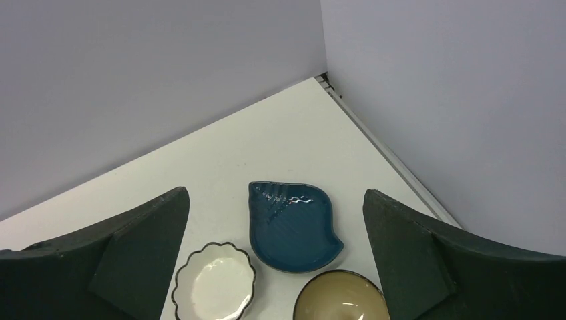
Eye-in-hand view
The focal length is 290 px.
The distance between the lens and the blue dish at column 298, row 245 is 49.8cm.
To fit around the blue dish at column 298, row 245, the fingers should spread 14.7cm.
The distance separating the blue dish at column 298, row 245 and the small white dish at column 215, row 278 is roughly 15.6cm.
